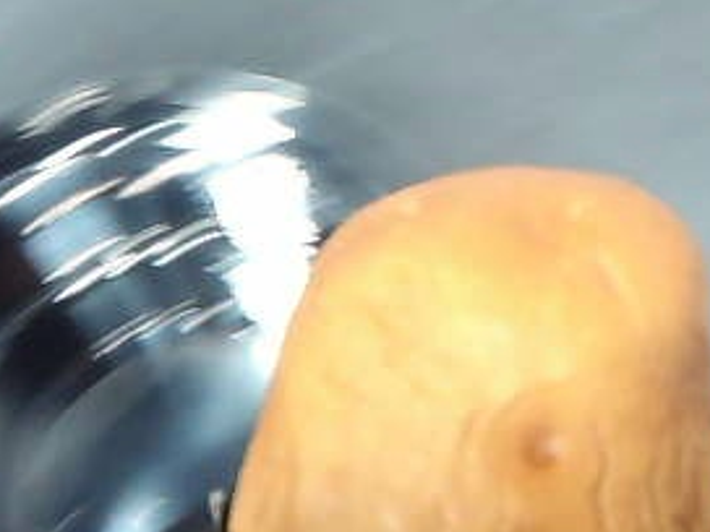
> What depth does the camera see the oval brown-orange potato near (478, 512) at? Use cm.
Approximately 10.3 cm.
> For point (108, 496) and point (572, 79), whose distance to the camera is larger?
Point (572, 79).
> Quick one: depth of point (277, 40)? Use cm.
Approximately 62.7 cm.
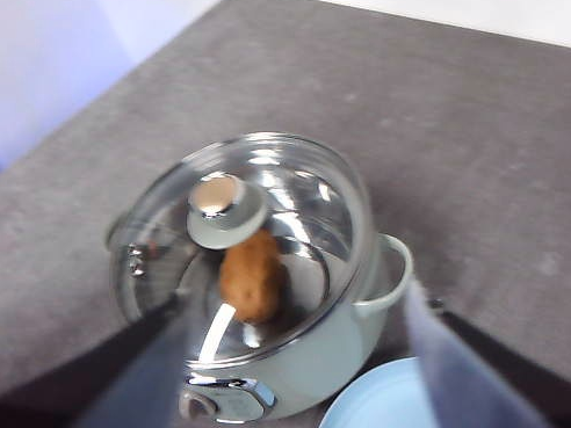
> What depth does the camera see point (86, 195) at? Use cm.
Approximately 76.9 cm.
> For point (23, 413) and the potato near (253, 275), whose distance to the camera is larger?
The potato near (253, 275).
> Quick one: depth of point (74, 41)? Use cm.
Approximately 151.7 cm.
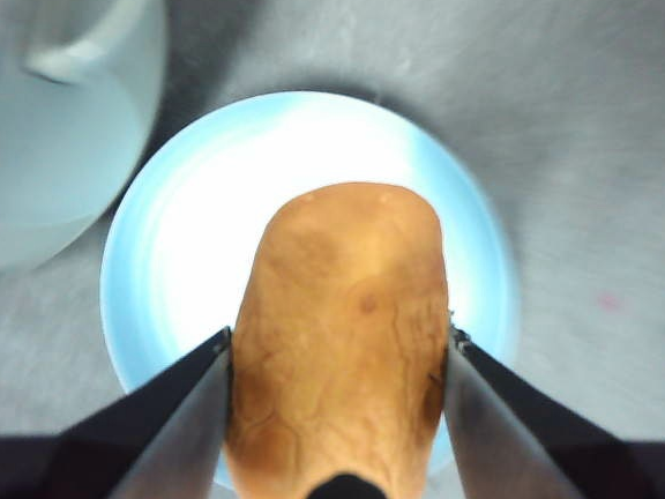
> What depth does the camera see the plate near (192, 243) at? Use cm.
Approximately 27.6 cm.
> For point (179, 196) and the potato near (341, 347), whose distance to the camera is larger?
Point (179, 196).
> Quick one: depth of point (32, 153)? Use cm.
Approximately 18.2 cm.
